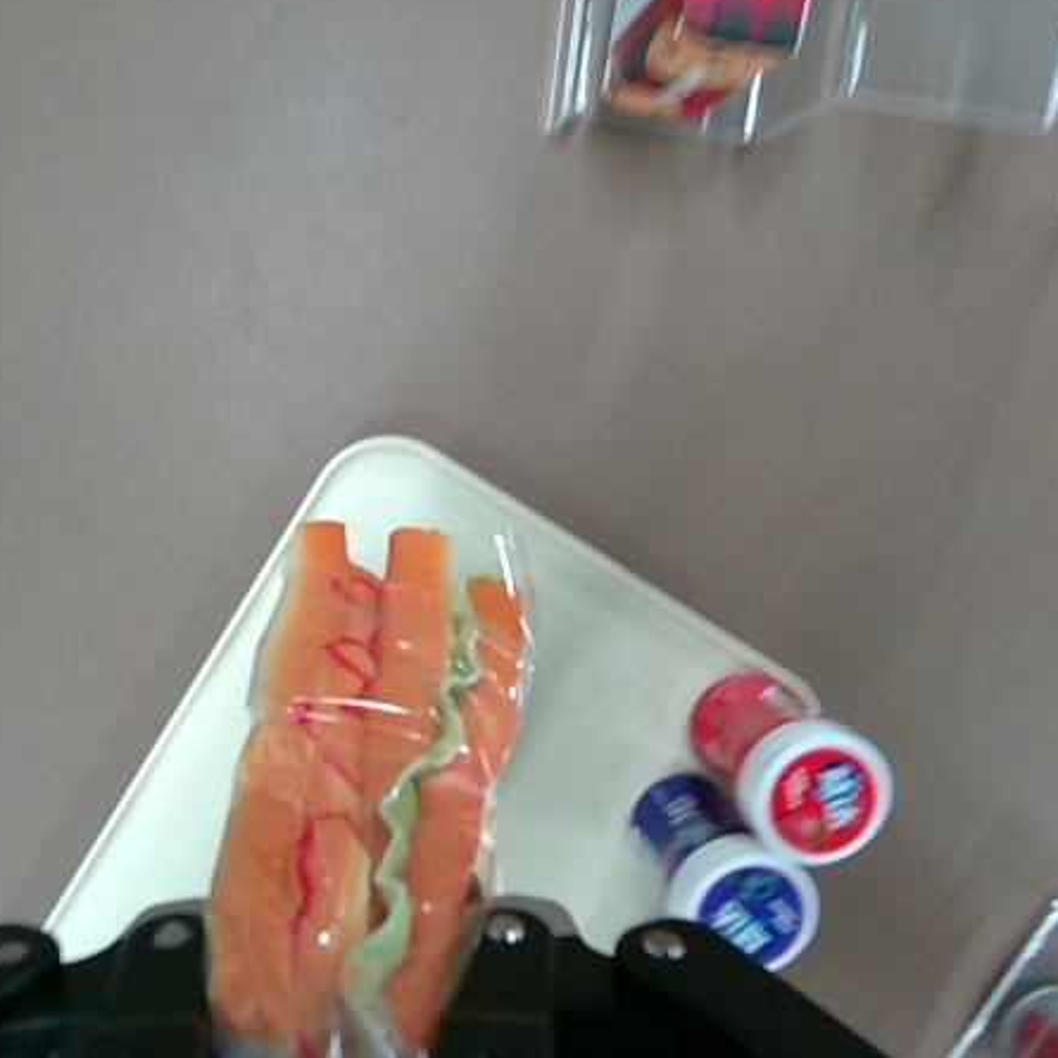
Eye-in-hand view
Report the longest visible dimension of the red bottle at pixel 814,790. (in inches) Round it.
4
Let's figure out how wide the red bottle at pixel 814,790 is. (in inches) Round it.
2
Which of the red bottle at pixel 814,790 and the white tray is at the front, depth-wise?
red bottle
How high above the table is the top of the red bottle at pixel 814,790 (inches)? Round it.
3
